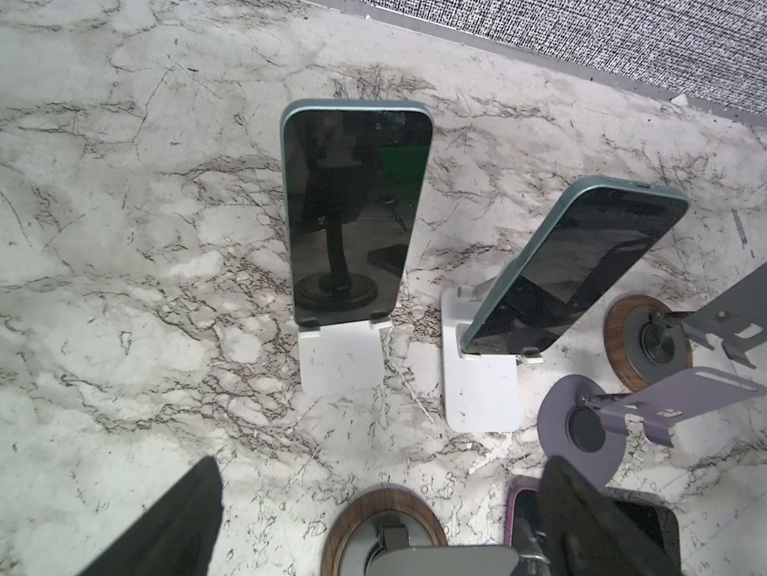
[request] Should the gripper move to the right or to the left in order to pull away from the white stand at pixel (342, 362)?
[reply] Right
[request] moving the gripper 7.2 centimetres forward: do the fingertips end up short of the white stand at pixel (342, 362)?
[reply] Yes
